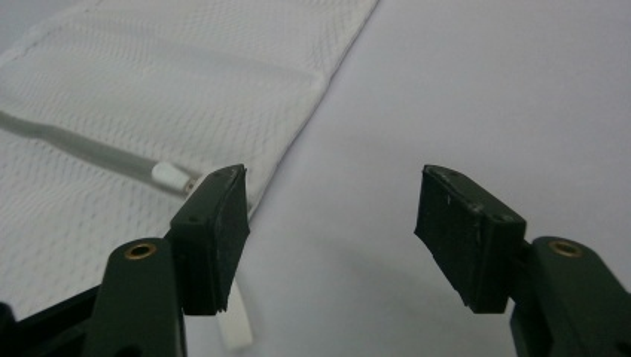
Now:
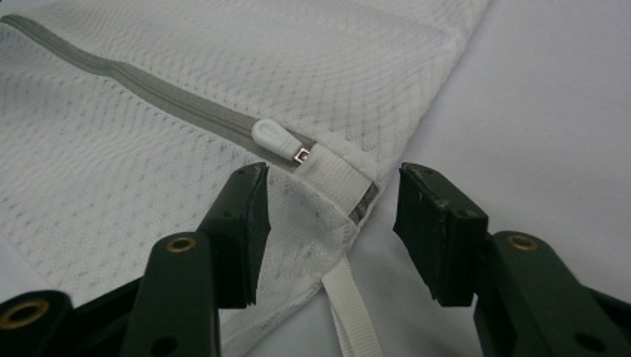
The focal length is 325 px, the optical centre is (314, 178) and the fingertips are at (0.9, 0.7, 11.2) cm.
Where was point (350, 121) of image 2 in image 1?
[230, 155]
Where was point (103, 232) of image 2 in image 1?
[40, 271]
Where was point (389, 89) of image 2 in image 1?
[263, 127]
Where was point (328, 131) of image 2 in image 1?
[211, 166]
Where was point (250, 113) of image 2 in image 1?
[154, 158]
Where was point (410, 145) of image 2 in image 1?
[278, 168]
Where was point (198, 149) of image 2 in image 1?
[115, 191]
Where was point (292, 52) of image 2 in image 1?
[195, 104]
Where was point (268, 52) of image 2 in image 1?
[176, 105]
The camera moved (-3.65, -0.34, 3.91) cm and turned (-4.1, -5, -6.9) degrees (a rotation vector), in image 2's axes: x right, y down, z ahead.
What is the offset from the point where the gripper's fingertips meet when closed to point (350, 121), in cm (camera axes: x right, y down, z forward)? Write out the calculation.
Match in image 1: (230, 155)
Lens distortion: small
Without the rotation = (230, 155) rotated by (4.1, 5, 6.9) degrees = (264, 124)
Shift in x = 264 - 350 = -86 px
Pixels from centre = 264 - 314 = -50 px
Depth = (focal length · move right - pixels from centre · move ahead) / shift = (325 · (-3.65) - (-50) · 3.91) / (-86) = (-1186.25 - (-195.5)) / (-86) = -990.75 / (-86) = 11.5 cm
Right of the camera = (x - centre x) · depth / focal length = (350 - 314) · 11.5 / 325 = 1.3 cm
Down from the camera = (y - centre y) · depth / focal length = (121 - 178) · 11.5 / 325 = -2.0 cm
Offset = (right, down, depth) - fingertips = (1.3, -2.0, 11.5) - (0.9, 0.7, 11.2) = (0.4, -2.7, 0.3) cm
Between the fingers? no
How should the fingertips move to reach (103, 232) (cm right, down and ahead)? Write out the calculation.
Match in image 1: (40, 271)
Lens distortion: small, but there's too little parallax to triangulate reliably
Depth ≈ 11.6 cm
Right of the camera = (x - centre x) · depth / focal length = (103 - 314) · 11.6 / 325 = -7.5 cm
Down from the camera = (y - centre y) · depth / focal length = (232 - 178) · 11.6 / 325 = 1.9 cm
Offset = (right, down, depth) - fingertips = (-7.5, 1.9, 11.6) - (0.9, 0.7, 11.2) = (-8.4, 1.2, 0.4) cm
Between the fingers? no
